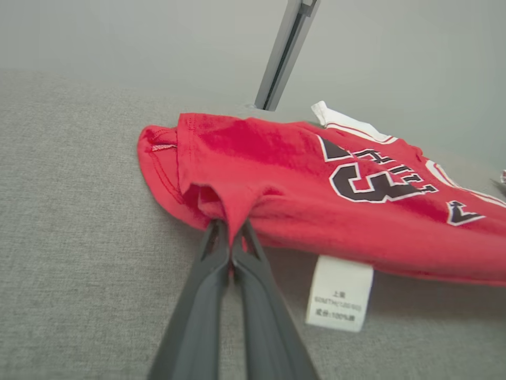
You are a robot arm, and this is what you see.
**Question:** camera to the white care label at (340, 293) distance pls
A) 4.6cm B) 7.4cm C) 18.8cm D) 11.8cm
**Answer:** D)

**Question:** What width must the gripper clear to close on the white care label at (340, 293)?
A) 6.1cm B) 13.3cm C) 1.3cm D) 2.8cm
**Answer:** D)

